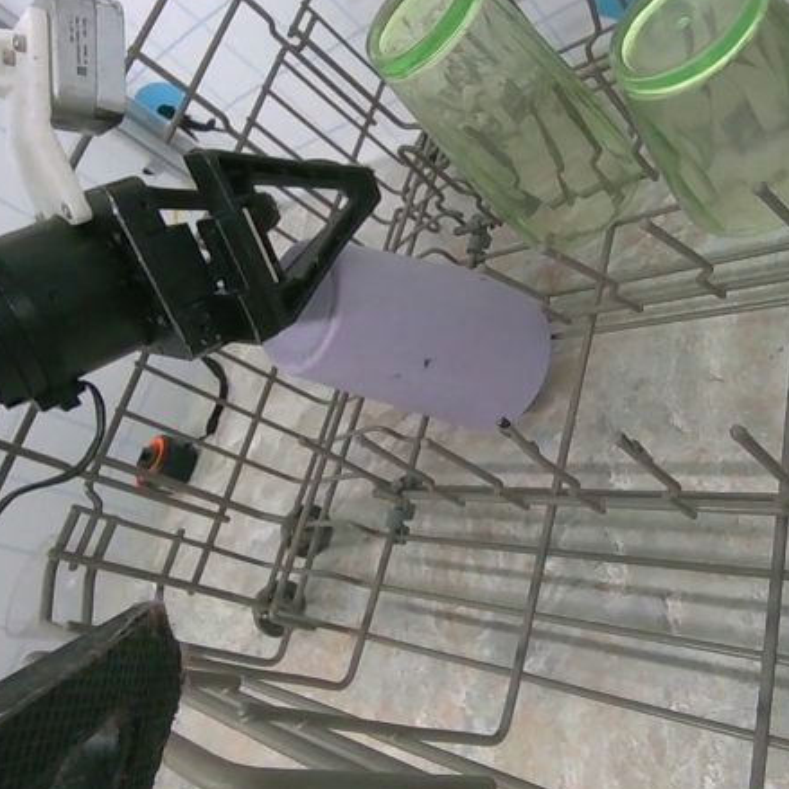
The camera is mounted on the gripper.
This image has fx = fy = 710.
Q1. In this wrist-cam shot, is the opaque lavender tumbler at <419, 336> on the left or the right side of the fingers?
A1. Left.

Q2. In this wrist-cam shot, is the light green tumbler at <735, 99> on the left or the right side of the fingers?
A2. Right.

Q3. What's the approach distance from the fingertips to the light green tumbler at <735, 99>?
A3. 21.1 cm.

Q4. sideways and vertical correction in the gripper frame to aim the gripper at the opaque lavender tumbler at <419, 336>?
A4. 4.1 cm to the left, then 4.5 cm down.

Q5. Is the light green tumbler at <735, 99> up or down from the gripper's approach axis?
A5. Up.

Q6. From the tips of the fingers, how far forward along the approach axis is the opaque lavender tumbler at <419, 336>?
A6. 21.9 cm.

